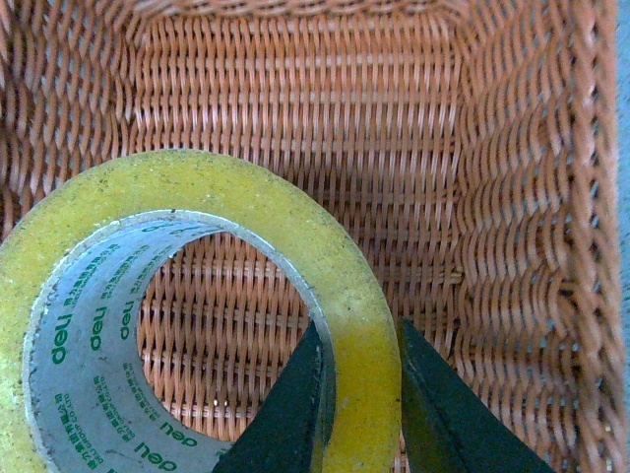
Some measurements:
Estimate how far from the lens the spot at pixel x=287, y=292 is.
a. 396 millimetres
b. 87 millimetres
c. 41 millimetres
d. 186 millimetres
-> d.
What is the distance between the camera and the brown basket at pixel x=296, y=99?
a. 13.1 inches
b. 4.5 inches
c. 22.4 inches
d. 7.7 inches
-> d.
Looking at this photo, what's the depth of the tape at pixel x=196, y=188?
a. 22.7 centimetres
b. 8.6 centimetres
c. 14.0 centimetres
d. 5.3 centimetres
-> b.
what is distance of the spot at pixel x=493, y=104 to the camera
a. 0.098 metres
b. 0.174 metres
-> b.
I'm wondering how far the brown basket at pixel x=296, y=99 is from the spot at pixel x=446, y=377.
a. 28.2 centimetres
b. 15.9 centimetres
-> b.
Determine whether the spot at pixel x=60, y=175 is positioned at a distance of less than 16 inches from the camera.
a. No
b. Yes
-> b.
